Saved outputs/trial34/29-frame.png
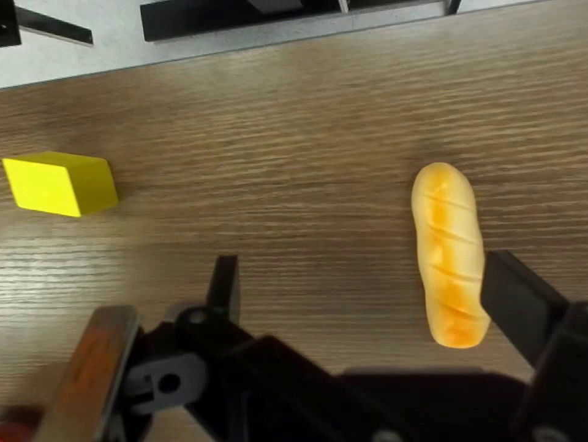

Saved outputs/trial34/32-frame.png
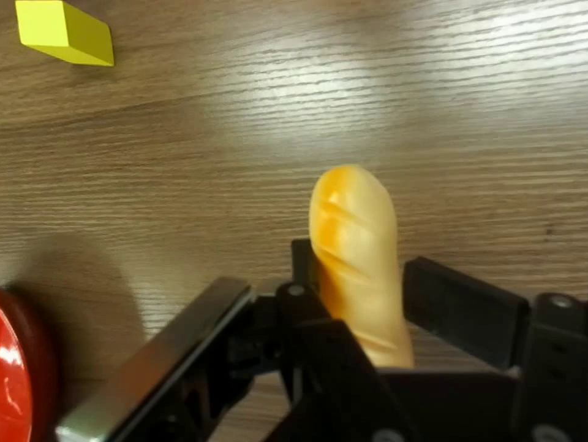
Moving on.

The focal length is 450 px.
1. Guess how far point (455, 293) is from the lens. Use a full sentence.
The z-distance from the camera to point (455, 293) is 0.127 m.
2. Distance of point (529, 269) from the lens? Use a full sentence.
Point (529, 269) appears at a camera distance of 0.218 m.
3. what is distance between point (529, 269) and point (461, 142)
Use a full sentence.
A string stretched from point (529, 269) to point (461, 142) would measure 0.069 m.
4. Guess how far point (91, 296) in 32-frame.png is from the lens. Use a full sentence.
The estimated depth of point (91, 296) in 32-frame.png from the camera is 0.311 m.
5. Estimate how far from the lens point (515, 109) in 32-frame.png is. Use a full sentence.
Seen from the camera, point (515, 109) in 32-frame.png lies at a depth of 0.219 m.
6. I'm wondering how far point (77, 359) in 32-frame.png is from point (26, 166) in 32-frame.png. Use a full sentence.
The direct distance between point (26, 166) in 32-frame.png and point (77, 359) in 32-frame.png works out to 0.146 m.
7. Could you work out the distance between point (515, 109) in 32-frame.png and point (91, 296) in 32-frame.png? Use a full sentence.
The actual distance between point (515, 109) in 32-frame.png and point (91, 296) in 32-frame.png is close to 0.285 m.
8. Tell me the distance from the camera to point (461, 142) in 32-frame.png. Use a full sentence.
The z-distance from the camera to point (461, 142) in 32-frame.png is 0.227 m.
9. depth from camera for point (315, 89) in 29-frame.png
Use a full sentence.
From the lens, point (315, 89) in 29-frame.png is about 0.240 m away.
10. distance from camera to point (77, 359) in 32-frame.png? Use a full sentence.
Judging by eye, point (77, 359) in 32-frame.png is 0.317 m from the camera.
